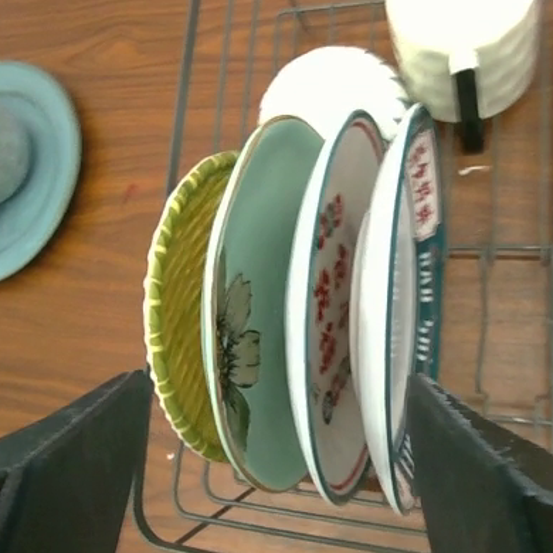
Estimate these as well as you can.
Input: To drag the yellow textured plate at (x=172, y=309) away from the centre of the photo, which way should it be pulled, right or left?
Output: left
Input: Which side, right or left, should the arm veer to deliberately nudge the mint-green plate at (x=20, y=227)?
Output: left
